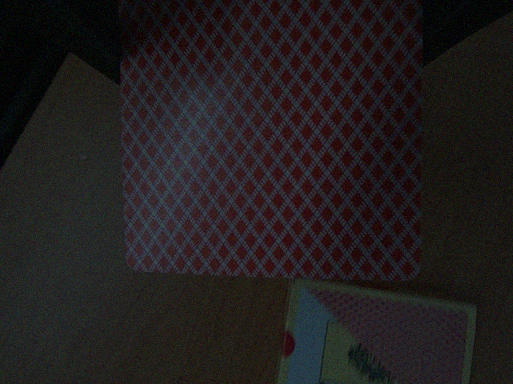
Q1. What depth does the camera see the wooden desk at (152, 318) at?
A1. 6.8 inches.

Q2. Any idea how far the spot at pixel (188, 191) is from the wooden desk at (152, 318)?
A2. 5.3 inches.

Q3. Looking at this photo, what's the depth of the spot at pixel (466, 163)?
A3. 7.1 inches.

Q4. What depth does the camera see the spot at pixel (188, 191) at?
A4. 2.6 inches.

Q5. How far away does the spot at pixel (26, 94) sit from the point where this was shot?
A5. 7.6 inches.

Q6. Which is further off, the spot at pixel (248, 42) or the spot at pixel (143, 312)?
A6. The spot at pixel (143, 312).

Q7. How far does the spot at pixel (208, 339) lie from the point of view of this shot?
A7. 6.7 inches.

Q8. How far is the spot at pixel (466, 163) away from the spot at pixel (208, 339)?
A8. 7.0 inches.

